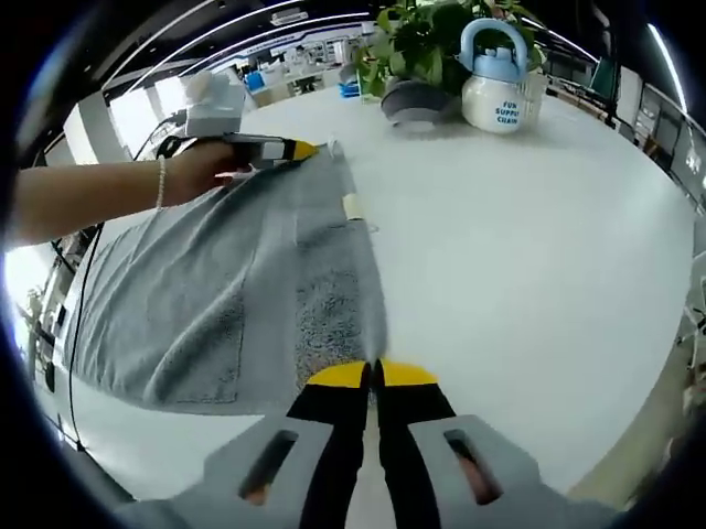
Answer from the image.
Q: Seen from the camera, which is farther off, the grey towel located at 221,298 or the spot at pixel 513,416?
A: The grey towel located at 221,298 lies farther out.
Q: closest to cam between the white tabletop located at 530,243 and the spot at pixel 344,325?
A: The spot at pixel 344,325 sits closer.
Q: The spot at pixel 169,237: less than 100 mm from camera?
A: no
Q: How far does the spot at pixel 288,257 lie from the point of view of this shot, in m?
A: Somewhere near 0.179 m.
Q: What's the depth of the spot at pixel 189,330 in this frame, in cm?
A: 14.3 cm or so.
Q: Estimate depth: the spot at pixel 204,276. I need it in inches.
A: Close to 7.1 in.
